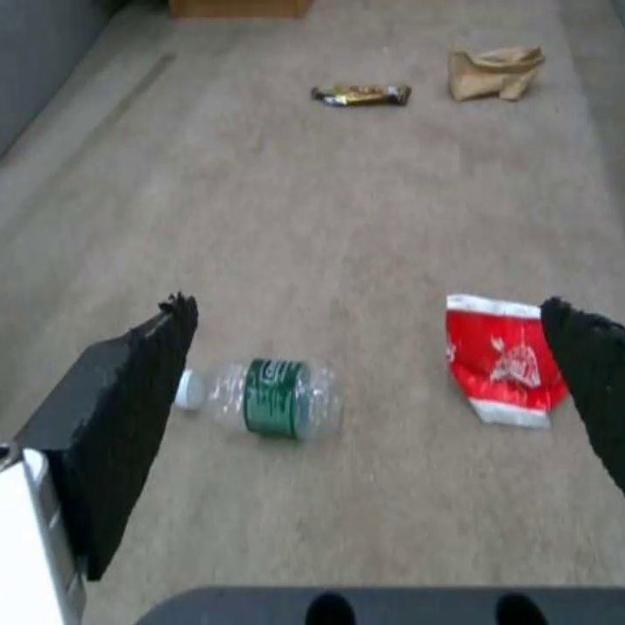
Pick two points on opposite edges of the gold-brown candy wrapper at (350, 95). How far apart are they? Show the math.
Physical size ≈ 20.2 cm
Opposite edges: (312, 96), (410, 95)
Size in pixels = √((410 − 312)² + (96 − 95)²) = 98 px
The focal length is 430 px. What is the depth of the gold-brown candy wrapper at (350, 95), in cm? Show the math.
Depth = focal length × physical size ÷ size in pixels = 430 × 20.2 ÷ 98 = 88.6 cm
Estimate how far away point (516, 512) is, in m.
0.39
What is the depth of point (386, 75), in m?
0.93
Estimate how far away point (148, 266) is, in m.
0.62
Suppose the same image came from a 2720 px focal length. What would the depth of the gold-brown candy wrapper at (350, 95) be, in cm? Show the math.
Depth = focal length × physical size ÷ size in pixels = 2720 × 20.2 ÷ 98 = 560.7 cm
